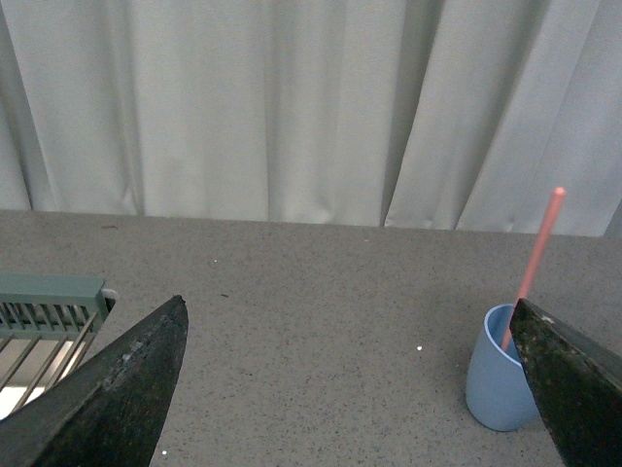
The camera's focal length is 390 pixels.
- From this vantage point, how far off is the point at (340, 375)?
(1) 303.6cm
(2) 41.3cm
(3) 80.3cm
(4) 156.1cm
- (2)
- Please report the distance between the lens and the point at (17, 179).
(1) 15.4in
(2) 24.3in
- (2)
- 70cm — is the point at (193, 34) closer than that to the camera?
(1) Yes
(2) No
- (1)
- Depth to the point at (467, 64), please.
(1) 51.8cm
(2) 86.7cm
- (1)
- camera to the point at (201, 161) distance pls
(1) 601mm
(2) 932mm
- (1)
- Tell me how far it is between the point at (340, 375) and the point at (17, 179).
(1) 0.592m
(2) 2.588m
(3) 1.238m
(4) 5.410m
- (1)
